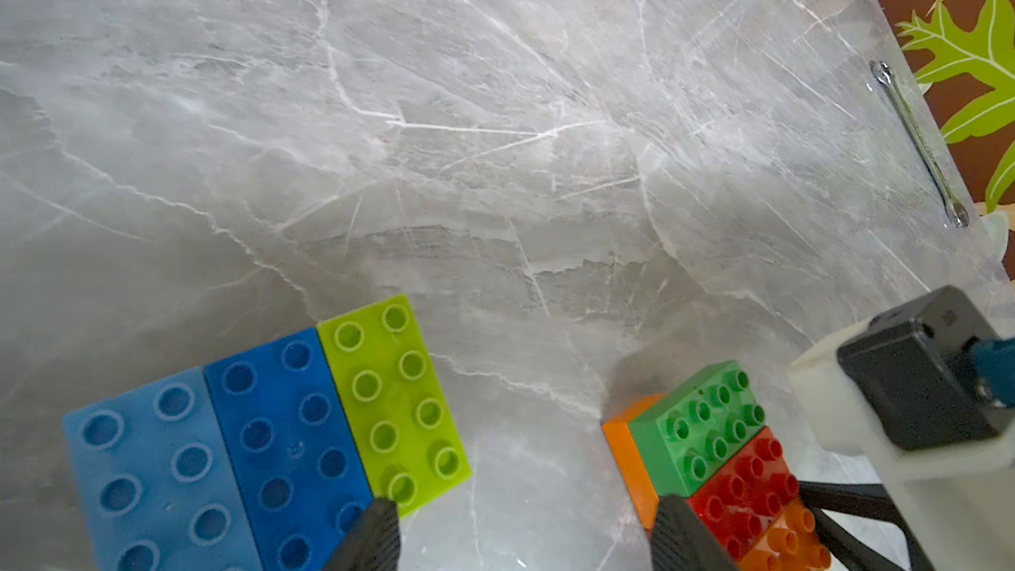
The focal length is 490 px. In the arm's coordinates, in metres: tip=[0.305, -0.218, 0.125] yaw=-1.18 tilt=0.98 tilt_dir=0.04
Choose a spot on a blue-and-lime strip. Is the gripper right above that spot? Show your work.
Blue-and-lime strip: at (253, 467)
Going straight down, the gripper lands at: (419, 509)
Offset right in the picture ≈ -0.050 m
Offset up in the picture ≈ 0.011 m
Picture right, in the arm's axes = (cos(yaw), sin(yaw)) = (cos(-1.18), sin(-1.18)) = (0.381, -0.925)
Picture up, in the arm's axes = (-sin(yaw), cos(yaw)) = (0.925, 0.381)
Move = offset right × picture right + offset up × picture up = -0.050 × (0.381, -0.925) + 0.011 × (0.925, 0.381) = (-0.009, 0.050) m
Goal = tip + move = (0.305, -0.218) + (-0.009, 0.050) = (0.296, -0.168) m
Distance to move = √((-0.009)² + 0.050²) = 0.051 m
Lined up (within 0.02 m)? 0.051 ≥ 0.02, so no
